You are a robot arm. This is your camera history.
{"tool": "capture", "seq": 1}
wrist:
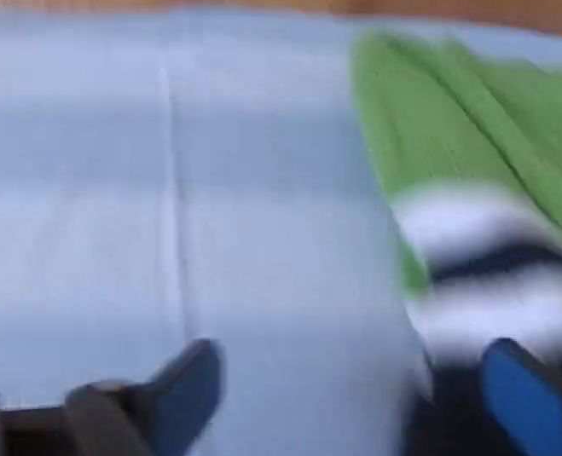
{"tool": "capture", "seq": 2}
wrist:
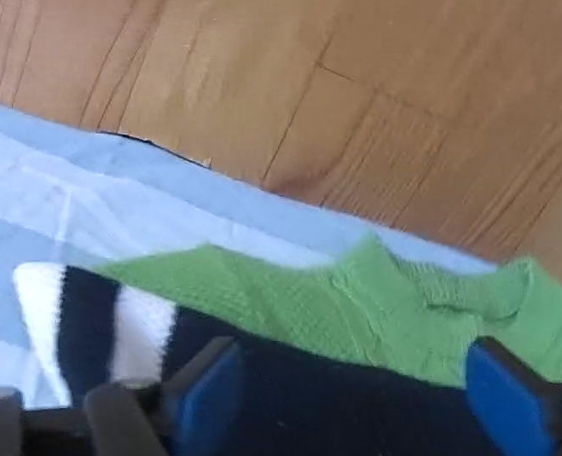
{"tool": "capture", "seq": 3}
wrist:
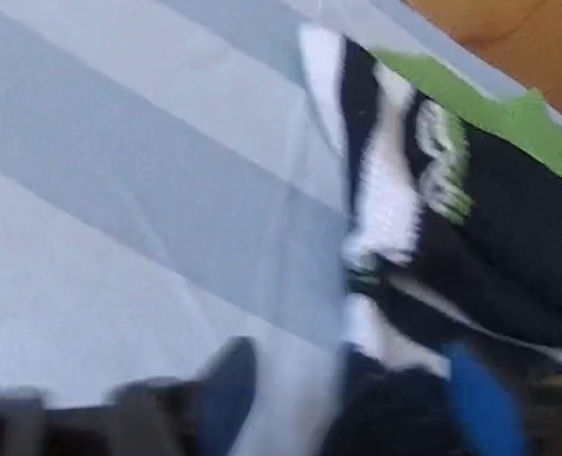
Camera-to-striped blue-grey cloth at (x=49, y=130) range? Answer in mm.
222 mm.
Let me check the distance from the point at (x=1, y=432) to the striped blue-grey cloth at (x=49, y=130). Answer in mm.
155 mm.
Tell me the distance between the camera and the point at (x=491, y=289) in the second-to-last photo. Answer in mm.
379 mm.
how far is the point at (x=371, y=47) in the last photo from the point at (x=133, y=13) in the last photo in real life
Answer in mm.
150 mm.
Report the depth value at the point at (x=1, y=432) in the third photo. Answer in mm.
87 mm.
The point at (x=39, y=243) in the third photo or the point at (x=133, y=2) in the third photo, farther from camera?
The point at (x=133, y=2) in the third photo.
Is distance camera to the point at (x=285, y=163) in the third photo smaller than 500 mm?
Yes.
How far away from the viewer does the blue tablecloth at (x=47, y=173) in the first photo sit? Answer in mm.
264 mm.
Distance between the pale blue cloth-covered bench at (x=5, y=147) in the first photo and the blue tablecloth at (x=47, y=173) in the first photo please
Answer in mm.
29 mm.
